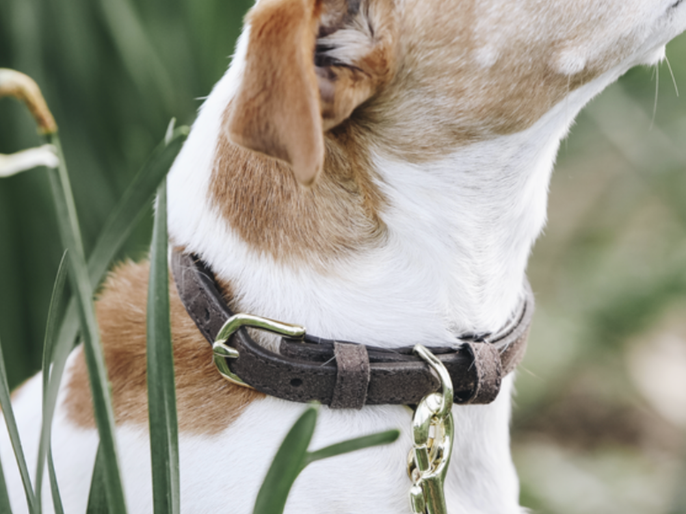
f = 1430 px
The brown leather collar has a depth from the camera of 41.9 cm.
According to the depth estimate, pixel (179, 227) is 45.5 cm from the camera.
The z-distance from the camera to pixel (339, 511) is 42.5 cm.
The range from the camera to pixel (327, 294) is 43.1 cm.
